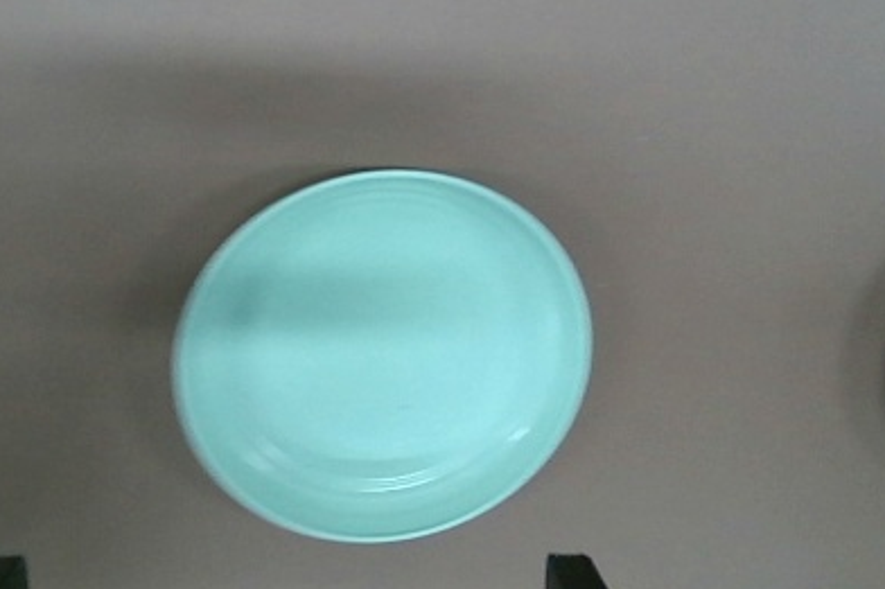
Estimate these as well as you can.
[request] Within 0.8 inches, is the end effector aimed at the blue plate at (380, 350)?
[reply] No.
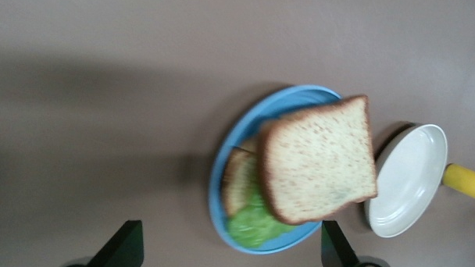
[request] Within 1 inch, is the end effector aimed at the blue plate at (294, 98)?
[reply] No.
